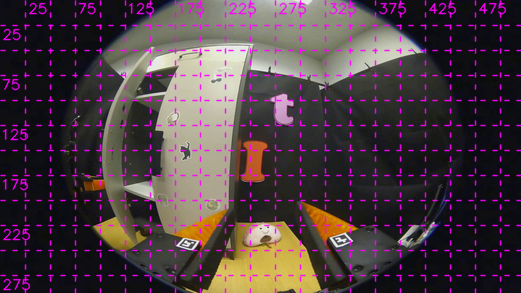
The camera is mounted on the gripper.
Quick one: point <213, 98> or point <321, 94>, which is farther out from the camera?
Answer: point <321, 94>
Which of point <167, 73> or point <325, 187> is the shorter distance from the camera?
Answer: point <167, 73>
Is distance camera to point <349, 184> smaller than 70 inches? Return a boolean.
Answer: true
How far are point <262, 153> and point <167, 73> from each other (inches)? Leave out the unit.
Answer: 33.2
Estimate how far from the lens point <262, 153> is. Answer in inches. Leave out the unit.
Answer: 37.8
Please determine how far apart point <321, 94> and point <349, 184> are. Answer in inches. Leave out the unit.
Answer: 38.2
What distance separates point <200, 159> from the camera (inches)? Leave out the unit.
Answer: 15.1
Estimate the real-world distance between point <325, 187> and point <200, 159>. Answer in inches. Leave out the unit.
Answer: 38.4
